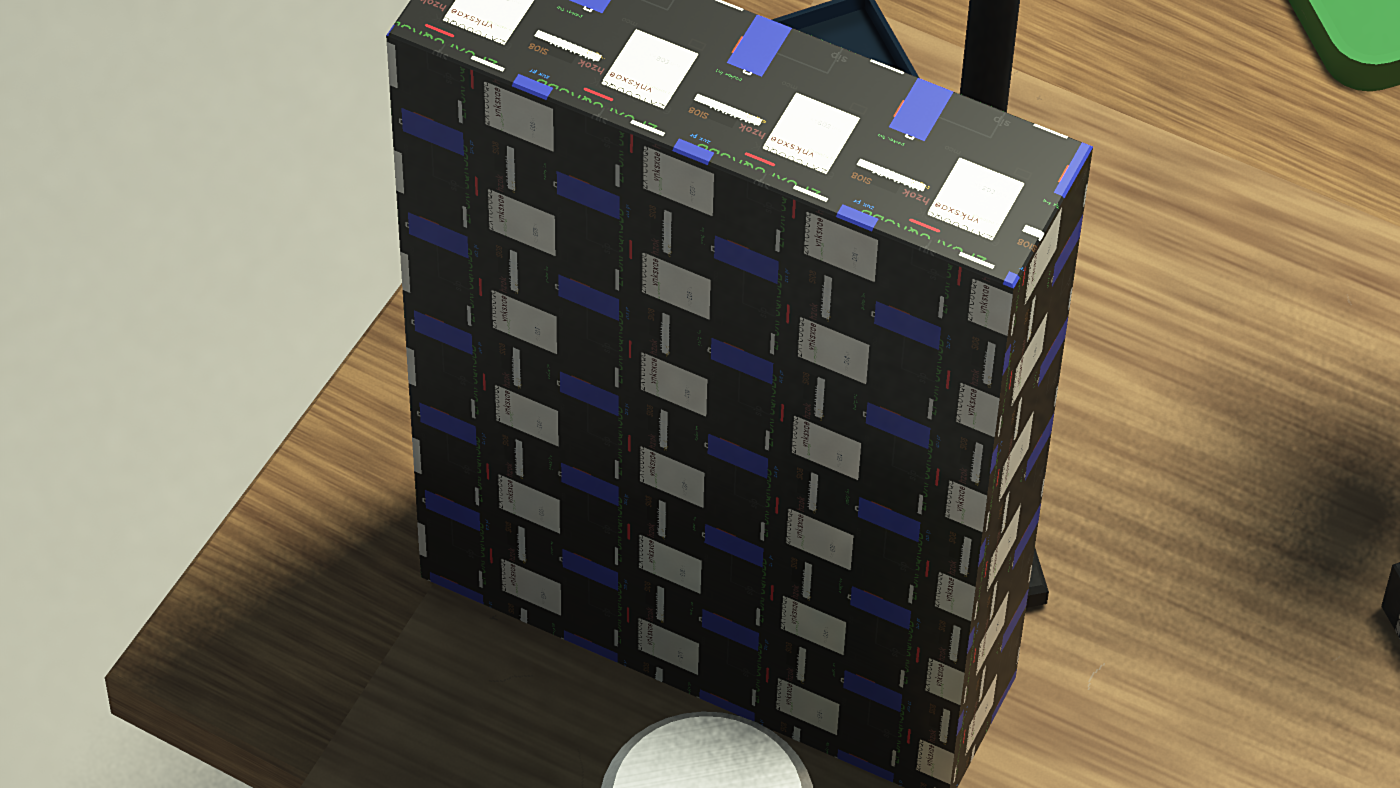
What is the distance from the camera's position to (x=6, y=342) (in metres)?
2.56

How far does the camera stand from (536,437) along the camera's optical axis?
4.744 ft

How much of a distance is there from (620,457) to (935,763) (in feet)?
0.51

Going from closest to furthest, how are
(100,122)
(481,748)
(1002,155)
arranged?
(1002,155), (481,748), (100,122)

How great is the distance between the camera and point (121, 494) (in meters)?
2.50

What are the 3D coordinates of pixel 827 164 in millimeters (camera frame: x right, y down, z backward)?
(36, -65, -1285)

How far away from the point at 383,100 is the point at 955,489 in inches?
52.98

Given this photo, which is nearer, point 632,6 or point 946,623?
point 632,6

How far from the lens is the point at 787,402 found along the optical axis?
1362mm

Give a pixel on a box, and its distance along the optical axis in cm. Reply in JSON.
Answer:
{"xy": [733, 358], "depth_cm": 135.7}

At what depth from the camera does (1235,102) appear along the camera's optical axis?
66.19 inches

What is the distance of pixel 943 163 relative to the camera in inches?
50.63

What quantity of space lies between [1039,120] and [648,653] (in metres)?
0.28

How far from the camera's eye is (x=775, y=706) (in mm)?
1509

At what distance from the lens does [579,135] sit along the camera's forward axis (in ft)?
4.28

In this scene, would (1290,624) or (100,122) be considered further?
(100,122)

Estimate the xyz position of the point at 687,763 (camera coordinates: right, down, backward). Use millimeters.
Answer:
(-4, 113, -1376)

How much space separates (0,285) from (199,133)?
15.4cm
